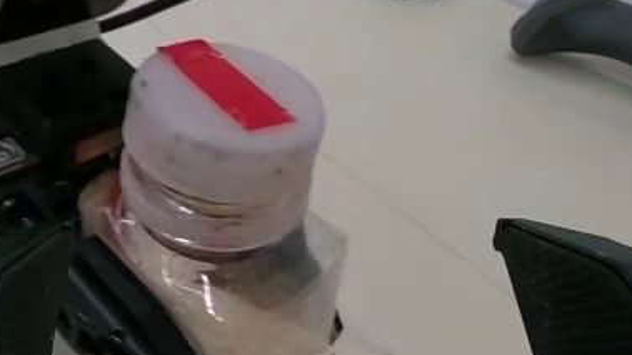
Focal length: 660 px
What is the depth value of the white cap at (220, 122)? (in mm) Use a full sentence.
The camera is separated from the white cap at (220, 122) by 114 mm.
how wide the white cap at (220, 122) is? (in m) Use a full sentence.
For the white cap at (220, 122), the width is 0.035 m.
